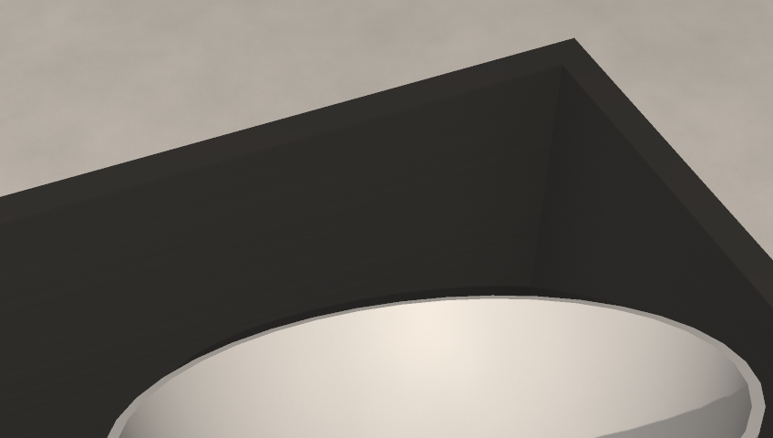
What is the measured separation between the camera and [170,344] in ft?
1.450

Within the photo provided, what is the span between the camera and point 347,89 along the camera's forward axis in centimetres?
68.7

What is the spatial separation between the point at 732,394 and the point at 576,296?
14.8cm

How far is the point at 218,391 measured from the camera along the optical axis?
0.374 meters

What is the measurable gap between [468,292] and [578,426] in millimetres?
123

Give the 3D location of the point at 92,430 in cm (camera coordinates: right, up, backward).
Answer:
(-10.1, -7.2, -45.5)

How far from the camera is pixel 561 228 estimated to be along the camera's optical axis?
1.535ft

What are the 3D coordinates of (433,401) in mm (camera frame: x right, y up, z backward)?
(14, -55, -396)

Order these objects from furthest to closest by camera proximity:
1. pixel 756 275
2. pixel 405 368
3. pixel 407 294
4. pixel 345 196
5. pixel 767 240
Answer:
1. pixel 767 240
2. pixel 407 294
3. pixel 345 196
4. pixel 405 368
5. pixel 756 275

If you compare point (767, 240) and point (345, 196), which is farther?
point (767, 240)

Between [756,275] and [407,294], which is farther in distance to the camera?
[407,294]

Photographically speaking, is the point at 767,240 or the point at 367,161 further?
the point at 767,240

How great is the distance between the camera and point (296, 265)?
44.3 cm

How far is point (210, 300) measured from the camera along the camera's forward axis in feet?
1.430

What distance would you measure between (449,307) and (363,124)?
0.206 ft

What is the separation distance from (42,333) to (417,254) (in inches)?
5.17

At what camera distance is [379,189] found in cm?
43.5

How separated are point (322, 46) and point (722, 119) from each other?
8.38 inches

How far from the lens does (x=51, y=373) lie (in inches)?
16.81

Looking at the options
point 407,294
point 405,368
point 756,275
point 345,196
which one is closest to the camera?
point 756,275

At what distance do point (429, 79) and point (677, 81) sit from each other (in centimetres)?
30.6

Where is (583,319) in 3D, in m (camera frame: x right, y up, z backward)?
(0.057, -0.029, -0.384)

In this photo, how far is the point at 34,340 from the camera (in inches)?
16.29
